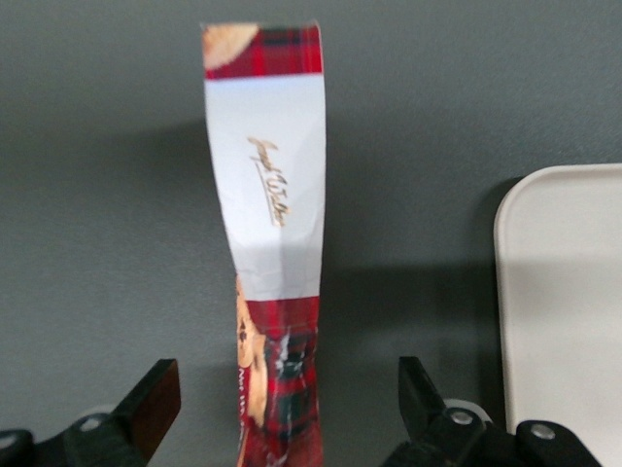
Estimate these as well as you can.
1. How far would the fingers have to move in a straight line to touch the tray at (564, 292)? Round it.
roughly 15 cm
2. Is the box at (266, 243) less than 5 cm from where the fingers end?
no
